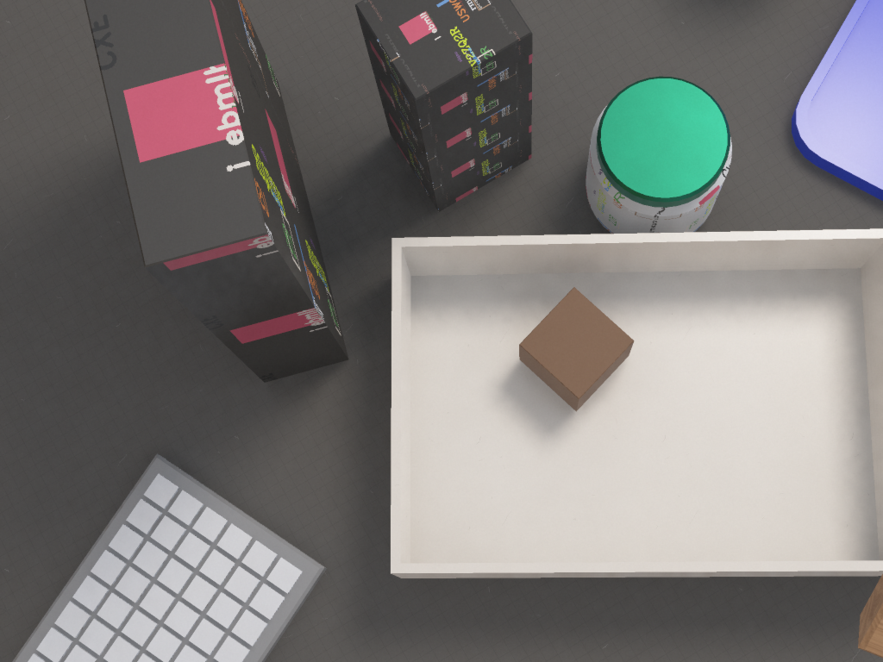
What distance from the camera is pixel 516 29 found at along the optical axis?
0.756 meters

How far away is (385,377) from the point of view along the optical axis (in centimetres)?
93.0

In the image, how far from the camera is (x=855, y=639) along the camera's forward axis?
87.9 centimetres

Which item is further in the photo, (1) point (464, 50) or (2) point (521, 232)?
(2) point (521, 232)

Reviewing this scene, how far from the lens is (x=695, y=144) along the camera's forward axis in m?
0.851

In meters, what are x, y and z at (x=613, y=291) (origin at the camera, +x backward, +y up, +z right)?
(-0.930, 0.025, 0.111)

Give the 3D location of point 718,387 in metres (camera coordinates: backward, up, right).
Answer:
(-0.913, -0.036, 0.175)

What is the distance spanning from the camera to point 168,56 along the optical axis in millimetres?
661

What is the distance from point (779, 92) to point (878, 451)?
0.806 ft

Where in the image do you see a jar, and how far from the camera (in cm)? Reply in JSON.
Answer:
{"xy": [658, 158], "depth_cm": 85.1}

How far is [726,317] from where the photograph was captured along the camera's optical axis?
922 millimetres

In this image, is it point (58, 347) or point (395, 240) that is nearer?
point (395, 240)

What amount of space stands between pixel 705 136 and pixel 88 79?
0.423m

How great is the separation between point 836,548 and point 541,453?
19.1cm

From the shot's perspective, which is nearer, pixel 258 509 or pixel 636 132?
pixel 636 132

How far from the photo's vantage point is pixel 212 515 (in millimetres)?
901

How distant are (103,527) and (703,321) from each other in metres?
0.405

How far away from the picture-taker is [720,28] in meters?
0.965
